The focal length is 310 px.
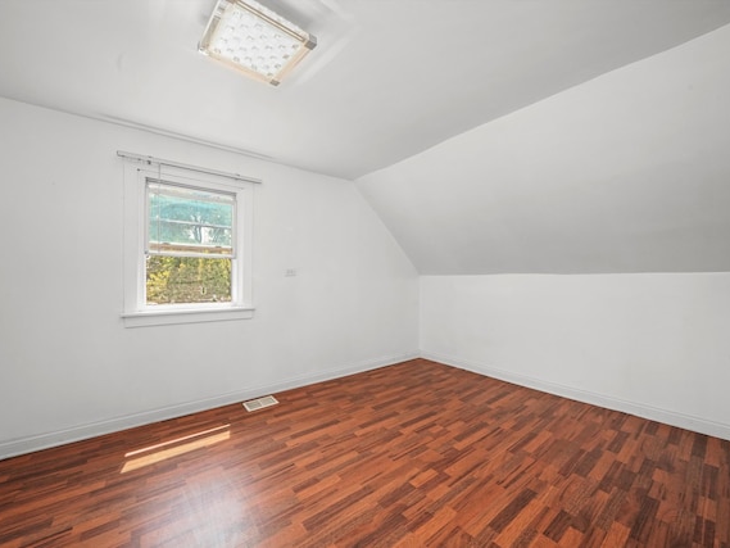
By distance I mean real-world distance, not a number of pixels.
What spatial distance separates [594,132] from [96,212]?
12.8 ft

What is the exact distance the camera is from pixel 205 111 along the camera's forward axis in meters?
2.37

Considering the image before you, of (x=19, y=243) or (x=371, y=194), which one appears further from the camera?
(x=371, y=194)

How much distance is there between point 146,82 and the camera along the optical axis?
80.3 inches

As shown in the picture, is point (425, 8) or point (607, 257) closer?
point (425, 8)

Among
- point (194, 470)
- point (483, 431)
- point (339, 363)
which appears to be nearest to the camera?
point (194, 470)

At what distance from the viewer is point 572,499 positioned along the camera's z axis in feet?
5.96

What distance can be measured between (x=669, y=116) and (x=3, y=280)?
4.65 m

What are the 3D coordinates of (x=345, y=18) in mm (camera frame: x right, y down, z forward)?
(-95, -1257, 1509)

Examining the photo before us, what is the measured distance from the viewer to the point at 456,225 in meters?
3.72

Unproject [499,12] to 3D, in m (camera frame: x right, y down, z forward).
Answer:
(0.65, -1.26, 1.47)

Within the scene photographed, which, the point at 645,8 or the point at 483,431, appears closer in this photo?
the point at 645,8

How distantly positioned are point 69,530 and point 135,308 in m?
1.58

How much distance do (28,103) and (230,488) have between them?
3.11m

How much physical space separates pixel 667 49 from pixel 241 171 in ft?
10.9

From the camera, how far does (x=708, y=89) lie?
69.2 inches

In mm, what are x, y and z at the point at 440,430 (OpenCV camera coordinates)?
(649, 1344, 2628)

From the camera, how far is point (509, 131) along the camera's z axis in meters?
2.51

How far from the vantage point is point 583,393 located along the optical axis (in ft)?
10.6

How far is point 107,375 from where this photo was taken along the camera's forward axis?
254 cm

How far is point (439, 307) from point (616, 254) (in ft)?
7.56

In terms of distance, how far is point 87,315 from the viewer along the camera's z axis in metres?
2.48

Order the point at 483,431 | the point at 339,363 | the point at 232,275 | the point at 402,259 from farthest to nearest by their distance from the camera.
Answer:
the point at 402,259 > the point at 339,363 > the point at 232,275 > the point at 483,431
